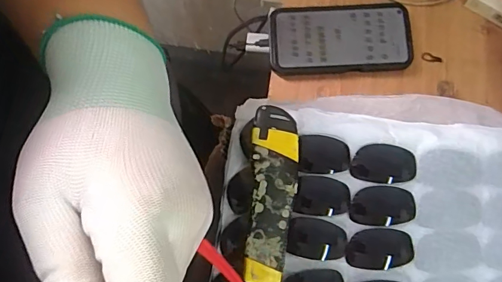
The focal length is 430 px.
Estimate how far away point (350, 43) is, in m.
0.505
